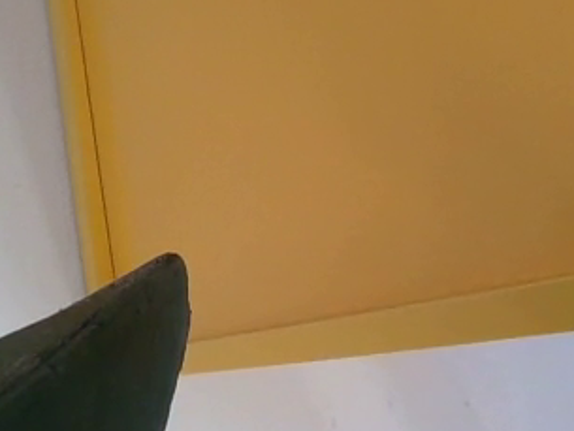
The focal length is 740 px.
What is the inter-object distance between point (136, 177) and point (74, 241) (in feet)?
0.219

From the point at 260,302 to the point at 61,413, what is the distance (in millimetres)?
160

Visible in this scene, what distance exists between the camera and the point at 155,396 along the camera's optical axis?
13.7 cm

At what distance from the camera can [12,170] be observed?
1.199 ft

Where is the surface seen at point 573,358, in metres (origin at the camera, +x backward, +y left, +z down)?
(-0.586, -0.237, 0.120)

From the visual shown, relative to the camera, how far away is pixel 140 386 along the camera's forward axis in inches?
5.08

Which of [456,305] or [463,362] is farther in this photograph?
[463,362]

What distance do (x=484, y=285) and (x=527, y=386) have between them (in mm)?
396

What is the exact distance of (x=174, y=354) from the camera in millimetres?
146

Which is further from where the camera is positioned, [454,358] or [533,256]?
[454,358]

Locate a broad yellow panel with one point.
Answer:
(460, 12)

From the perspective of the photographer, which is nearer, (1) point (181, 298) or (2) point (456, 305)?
(1) point (181, 298)

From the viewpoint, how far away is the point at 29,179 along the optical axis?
0.368 metres

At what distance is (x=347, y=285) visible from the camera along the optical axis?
22.6 centimetres

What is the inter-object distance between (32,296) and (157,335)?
24.0 cm

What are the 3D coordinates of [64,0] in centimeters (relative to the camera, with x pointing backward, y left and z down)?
(-37.2, 10.7, -10.5)

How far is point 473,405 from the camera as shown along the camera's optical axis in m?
0.506

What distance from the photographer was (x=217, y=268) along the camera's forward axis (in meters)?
0.281
